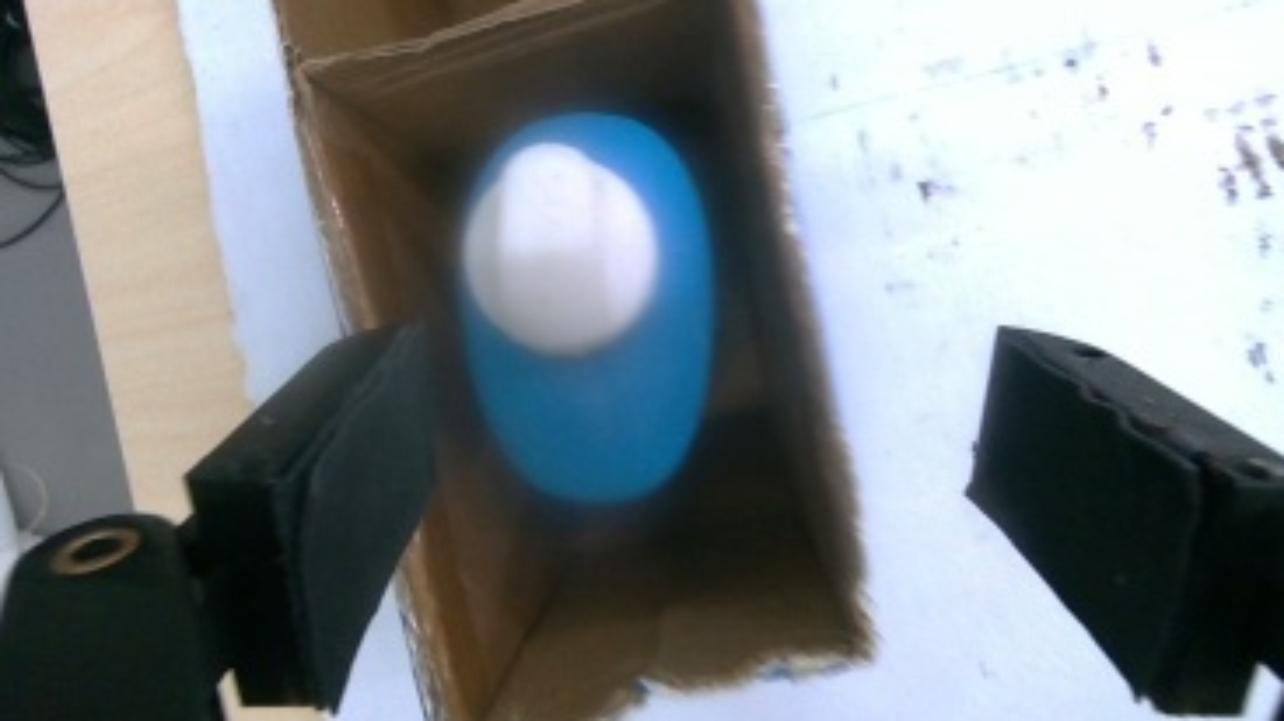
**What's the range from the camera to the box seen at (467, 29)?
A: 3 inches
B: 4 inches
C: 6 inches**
C

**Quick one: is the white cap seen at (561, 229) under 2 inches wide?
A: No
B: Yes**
B

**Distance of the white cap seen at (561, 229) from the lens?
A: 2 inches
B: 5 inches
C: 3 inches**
B

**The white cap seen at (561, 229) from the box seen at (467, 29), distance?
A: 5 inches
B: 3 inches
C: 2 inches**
B

